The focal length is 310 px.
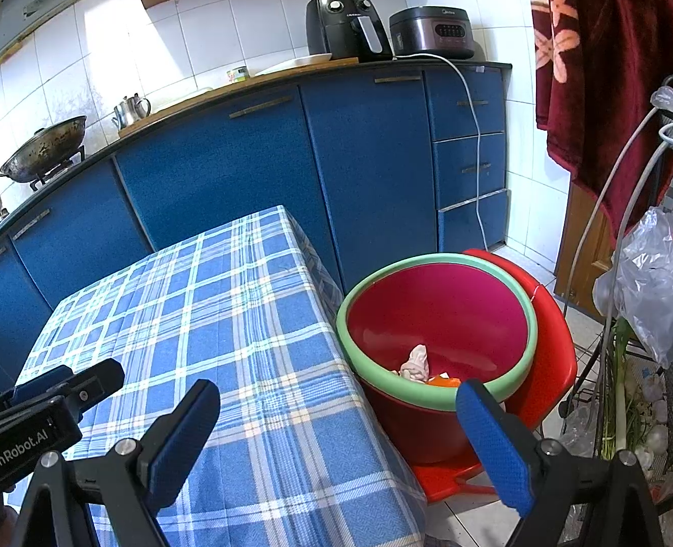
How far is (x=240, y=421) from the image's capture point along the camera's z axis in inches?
8.32

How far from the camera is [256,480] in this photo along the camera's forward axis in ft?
0.56

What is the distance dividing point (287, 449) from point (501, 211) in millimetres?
1233

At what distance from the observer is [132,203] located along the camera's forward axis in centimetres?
60.5

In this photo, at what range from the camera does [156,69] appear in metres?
0.81

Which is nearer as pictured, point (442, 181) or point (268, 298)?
point (268, 298)

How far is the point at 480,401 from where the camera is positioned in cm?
8.5

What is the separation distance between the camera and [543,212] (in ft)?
3.22

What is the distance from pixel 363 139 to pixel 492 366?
63.4 centimetres

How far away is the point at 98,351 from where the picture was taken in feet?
1.04

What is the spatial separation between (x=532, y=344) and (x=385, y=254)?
2.376 ft

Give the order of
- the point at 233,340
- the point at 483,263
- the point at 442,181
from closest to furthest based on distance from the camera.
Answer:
1. the point at 233,340
2. the point at 483,263
3. the point at 442,181

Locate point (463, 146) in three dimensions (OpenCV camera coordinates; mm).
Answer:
(420, -430, 914)

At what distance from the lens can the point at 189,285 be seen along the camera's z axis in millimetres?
393

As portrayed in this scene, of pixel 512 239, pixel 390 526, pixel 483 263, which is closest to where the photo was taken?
pixel 390 526

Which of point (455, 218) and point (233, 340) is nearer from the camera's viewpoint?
point (233, 340)

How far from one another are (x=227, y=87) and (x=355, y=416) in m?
0.67

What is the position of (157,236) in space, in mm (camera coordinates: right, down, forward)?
(-435, -95, 664)

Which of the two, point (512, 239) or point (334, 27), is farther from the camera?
point (512, 239)

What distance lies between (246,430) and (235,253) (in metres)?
0.29

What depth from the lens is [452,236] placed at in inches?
42.29

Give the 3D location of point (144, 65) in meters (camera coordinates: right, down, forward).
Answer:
(-0.693, -0.775, 0.784)

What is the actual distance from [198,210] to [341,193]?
376mm
